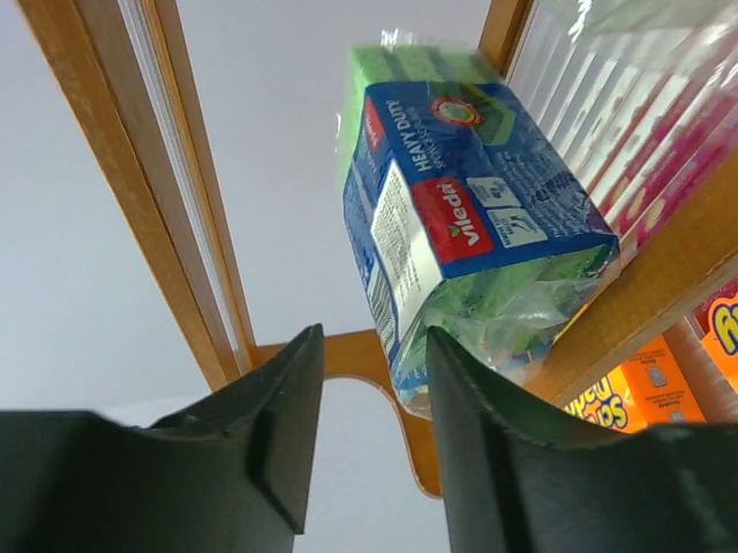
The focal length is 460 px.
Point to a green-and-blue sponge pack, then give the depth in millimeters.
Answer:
(461, 219), 130 millimeters

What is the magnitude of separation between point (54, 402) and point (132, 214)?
0.74 meters

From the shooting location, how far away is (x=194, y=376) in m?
0.69

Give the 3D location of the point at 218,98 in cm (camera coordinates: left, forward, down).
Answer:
(11.7, 32.9, -13.5)

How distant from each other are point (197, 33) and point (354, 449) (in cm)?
62.6

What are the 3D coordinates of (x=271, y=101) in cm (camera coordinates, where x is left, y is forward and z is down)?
(8.1, 34.2, -13.8)

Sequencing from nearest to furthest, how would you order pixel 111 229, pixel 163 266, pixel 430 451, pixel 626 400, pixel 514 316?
1. pixel 163 266
2. pixel 514 316
3. pixel 626 400
4. pixel 430 451
5. pixel 111 229

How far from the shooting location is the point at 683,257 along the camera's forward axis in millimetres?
116

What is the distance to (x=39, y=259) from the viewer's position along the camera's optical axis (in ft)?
1.36

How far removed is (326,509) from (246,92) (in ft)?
1.96

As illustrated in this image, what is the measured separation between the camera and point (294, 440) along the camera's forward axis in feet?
0.34

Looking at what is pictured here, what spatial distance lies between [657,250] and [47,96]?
0.35 meters

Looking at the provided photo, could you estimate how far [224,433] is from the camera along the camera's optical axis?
6.3 cm

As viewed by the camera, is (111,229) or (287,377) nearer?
(287,377)

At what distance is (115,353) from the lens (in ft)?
1.93

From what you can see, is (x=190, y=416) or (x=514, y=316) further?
(x=514, y=316)

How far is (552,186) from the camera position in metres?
0.14

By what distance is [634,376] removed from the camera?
0.27 meters
